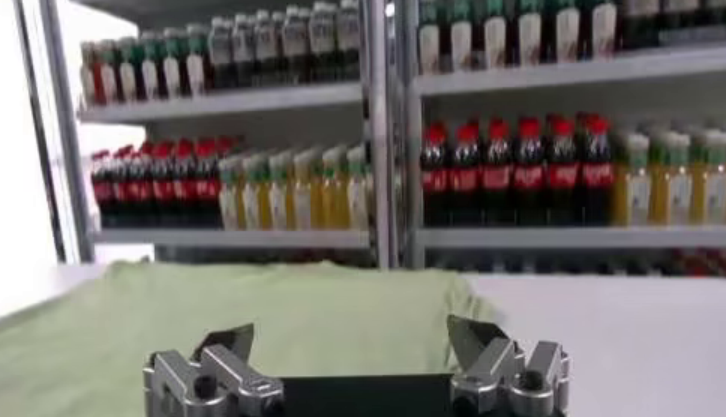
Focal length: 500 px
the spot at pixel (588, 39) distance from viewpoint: 28.5 inches.
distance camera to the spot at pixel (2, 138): 86.2 inches.
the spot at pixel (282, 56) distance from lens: 32.6 inches.
